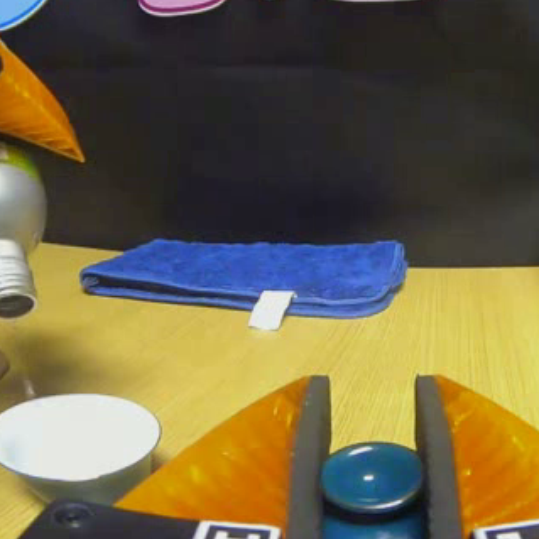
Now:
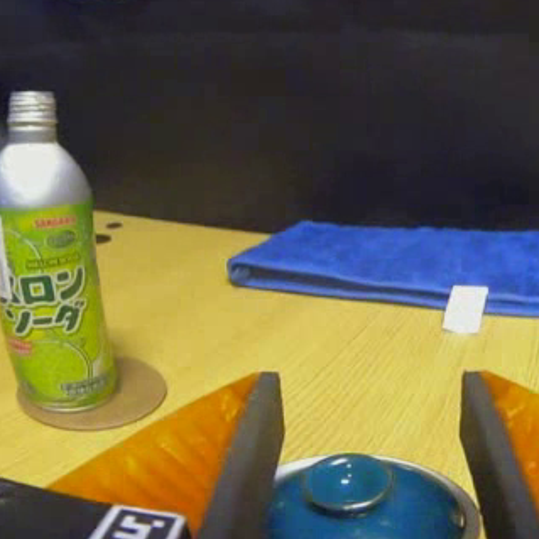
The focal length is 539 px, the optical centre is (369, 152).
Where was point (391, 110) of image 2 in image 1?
[220, 137]
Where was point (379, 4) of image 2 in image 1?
[208, 40]
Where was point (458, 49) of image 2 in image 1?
[276, 80]
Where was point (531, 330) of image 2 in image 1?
[329, 329]
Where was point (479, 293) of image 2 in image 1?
[284, 297]
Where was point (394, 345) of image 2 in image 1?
[207, 343]
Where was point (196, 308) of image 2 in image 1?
[48, 313]
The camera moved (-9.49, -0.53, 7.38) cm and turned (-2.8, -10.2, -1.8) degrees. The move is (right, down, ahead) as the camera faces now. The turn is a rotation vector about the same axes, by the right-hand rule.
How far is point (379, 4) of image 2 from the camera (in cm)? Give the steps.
In image 1: (208, 40)
Lens distortion: too large to triangulate
Estimated depth ≈ 59.8 cm
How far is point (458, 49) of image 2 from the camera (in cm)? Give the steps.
In image 1: (276, 80)
Lens distortion: too large to triangulate
Estimated depth ≈ 59.2 cm
